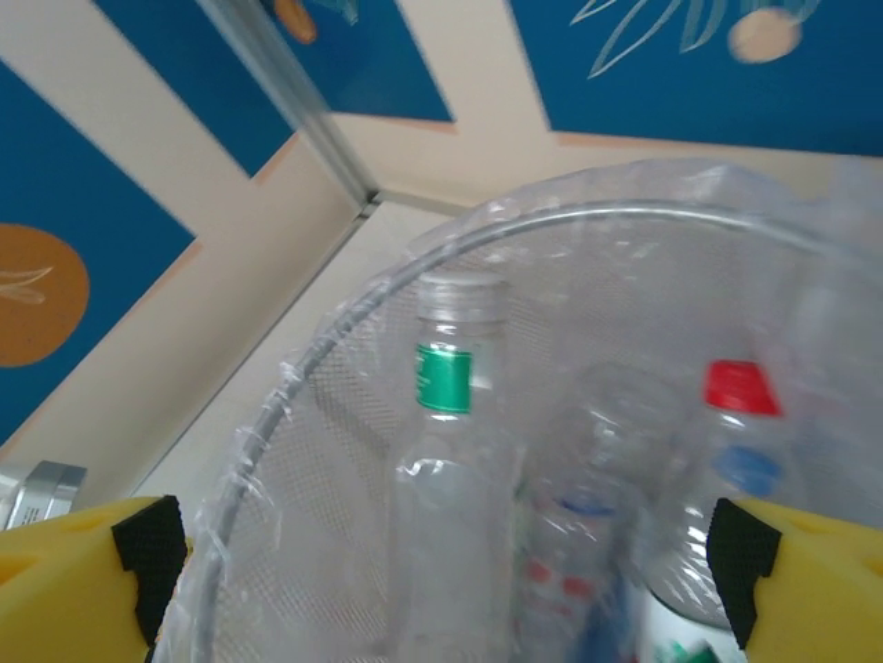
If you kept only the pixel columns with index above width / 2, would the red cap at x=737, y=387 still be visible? Yes.
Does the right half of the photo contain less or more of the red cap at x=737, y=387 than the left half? More.
